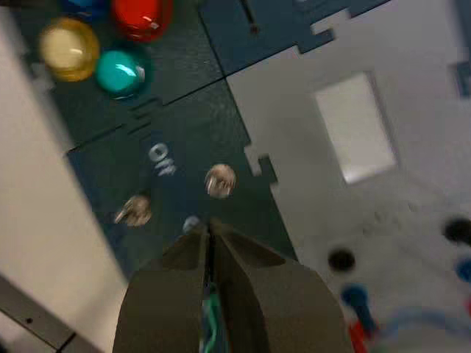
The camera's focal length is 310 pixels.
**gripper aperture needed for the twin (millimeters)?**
A grasp on the twin requires a jaw opening of about 20 millimeters.

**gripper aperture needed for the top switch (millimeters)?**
A grasp on the top switch requires a jaw opening of about 17 millimeters.

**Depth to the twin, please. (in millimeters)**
The depth of the twin is 188 millimeters.

